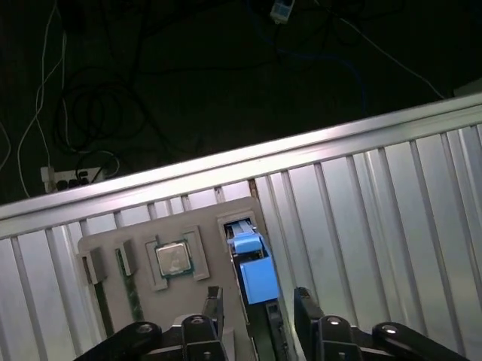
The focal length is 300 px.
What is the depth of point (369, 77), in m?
1.20
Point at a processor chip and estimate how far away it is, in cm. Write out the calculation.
Pixel: (173, 255)
Endpoints: (170, 243), (177, 275)
Size in the image = sqrt((177 - 170)^2 + (275 - 243)^2) = 33 px
Actual size ≈ 3.5 cm
Depth = focal length * actual size / size in the image = 300 * 3.5 / 33 = 31.8 cm
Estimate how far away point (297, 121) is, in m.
1.19
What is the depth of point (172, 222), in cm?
33.3
